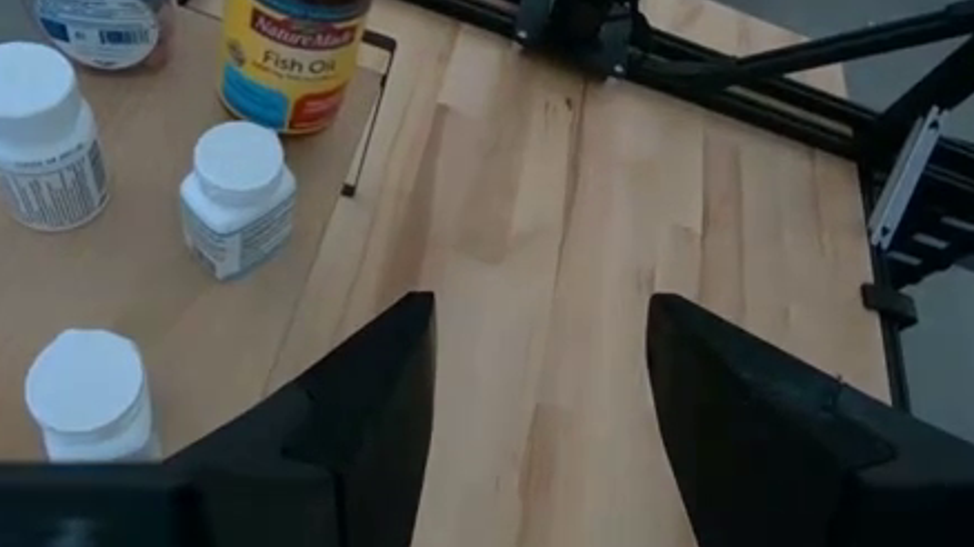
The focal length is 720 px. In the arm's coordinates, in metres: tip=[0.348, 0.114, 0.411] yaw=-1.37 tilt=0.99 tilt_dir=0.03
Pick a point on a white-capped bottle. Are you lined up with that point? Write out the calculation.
White-capped bottle: at (239, 187)
Where the gripper would land if lowered straight down: below the picture
Offset right in the picture ≈ -0.079 m
Offset up in the picture ≈ 0.147 m
Picture right, in the arm's axes = (cos(yaw), sin(yaw)) = (cos(-1.37), sin(-1.37)) = (0.199, -0.980)
Picture up, in the arm's axes = (-sin(yaw), cos(yaw)) = (0.980, 0.199)
Move = offset right × picture right + offset up × picture up = -0.079 × (0.199, -0.980) + 0.147 × (0.980, 0.199) = (0.128, 0.107) m
Goal = tip + move = (0.348, 0.114) + (0.128, 0.107) = (0.476, 0.221) m
Distance to move = √(0.128² + 0.107²) = 0.167 m
Lined up (within 0.02 m)? 0.167 ≥ 0.02, so no
